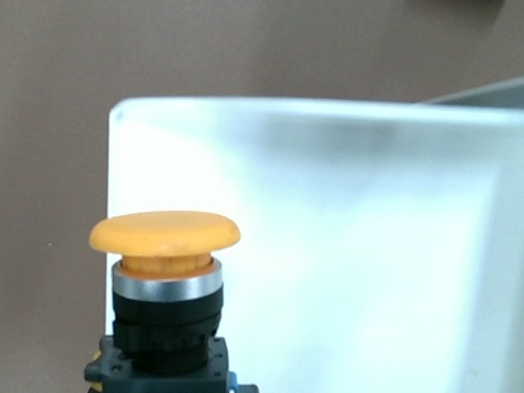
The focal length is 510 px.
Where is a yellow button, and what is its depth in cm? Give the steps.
Location: (157, 243)
Edges: (93, 248), (239, 238)
Span in pixels = √((239 − 93)² + (248 − 238)²) = 146 px
True span ≈ 3.7 cm
Distance from the camera = focal length × true span ÷ span in pixels = 510 × 3.7 ÷ 146 = 12.9 cm
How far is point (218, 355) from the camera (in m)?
0.136
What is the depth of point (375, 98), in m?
0.450
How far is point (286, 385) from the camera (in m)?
0.277
